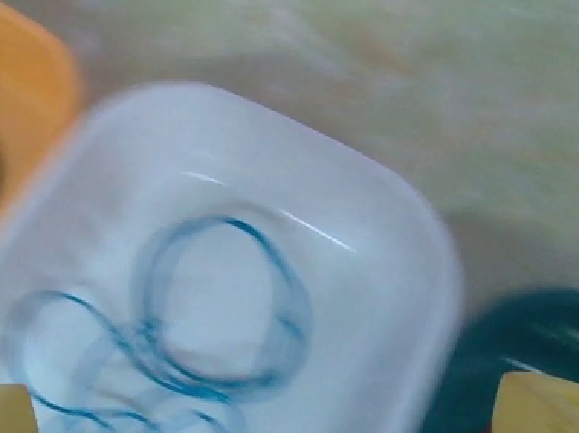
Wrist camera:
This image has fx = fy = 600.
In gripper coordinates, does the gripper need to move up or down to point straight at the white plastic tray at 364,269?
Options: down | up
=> down
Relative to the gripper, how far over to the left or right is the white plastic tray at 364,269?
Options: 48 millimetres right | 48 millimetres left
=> 48 millimetres right
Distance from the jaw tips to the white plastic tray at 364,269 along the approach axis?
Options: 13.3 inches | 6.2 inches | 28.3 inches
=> 6.2 inches
